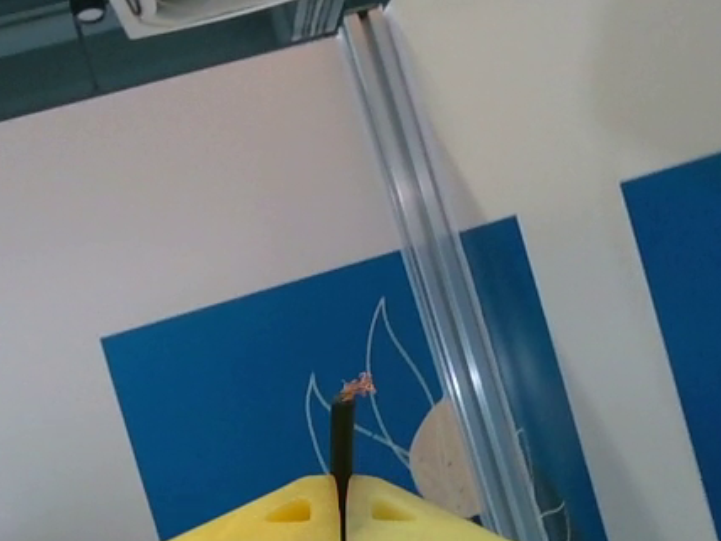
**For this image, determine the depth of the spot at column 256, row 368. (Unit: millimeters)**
531 millimeters or so.

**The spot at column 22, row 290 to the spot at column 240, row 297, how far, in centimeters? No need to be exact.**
I'd say 17 centimeters.

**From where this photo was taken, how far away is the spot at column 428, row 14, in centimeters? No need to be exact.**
Somewhere near 47 centimeters.

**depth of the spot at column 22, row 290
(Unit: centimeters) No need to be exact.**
Its depth is about 51 centimeters.

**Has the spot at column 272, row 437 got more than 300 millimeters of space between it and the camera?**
Yes

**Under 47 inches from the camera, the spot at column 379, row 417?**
Yes

